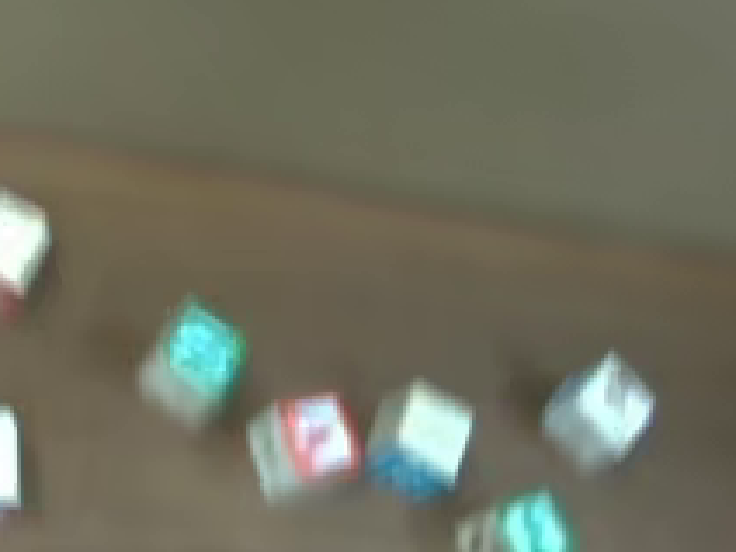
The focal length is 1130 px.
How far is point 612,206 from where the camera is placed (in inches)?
23.03

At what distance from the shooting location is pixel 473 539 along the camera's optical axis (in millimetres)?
475

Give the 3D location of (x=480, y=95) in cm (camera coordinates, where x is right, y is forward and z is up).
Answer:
(4.3, 48.5, 7.3)

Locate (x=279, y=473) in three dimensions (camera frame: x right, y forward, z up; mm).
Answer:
(-36, 443, -78)

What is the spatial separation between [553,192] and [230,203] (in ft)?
0.514

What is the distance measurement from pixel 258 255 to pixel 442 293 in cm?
9.1

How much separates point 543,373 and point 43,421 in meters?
0.239

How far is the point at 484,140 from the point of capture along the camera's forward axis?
0.519 m

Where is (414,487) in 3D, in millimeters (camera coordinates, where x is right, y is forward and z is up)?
(17, 478, -88)

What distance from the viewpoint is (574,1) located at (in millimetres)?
440

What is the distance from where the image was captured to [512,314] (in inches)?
21.76

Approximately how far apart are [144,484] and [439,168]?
204mm

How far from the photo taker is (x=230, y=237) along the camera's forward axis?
49.7 centimetres

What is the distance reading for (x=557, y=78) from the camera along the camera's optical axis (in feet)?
1.582

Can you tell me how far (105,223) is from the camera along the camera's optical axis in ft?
1.541

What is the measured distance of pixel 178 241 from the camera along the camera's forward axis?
0.483m

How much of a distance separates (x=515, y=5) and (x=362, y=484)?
196 mm
